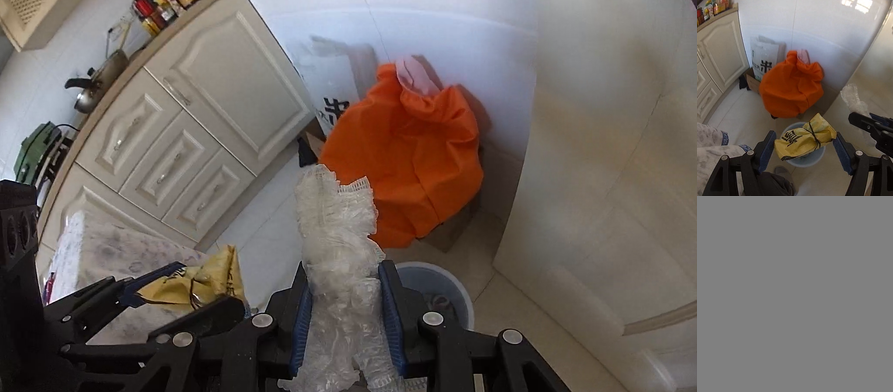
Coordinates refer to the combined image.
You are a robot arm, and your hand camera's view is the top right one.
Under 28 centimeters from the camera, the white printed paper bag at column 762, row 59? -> no
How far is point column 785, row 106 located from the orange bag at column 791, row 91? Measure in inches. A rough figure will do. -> roughly 3 inches
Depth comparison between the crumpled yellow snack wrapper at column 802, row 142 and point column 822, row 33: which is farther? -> point column 822, row 33
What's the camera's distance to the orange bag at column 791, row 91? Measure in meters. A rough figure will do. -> roughly 0.52 meters
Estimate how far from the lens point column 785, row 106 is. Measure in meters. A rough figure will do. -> roughly 0.50 meters
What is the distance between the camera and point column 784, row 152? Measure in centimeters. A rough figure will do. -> roughly 9 centimeters
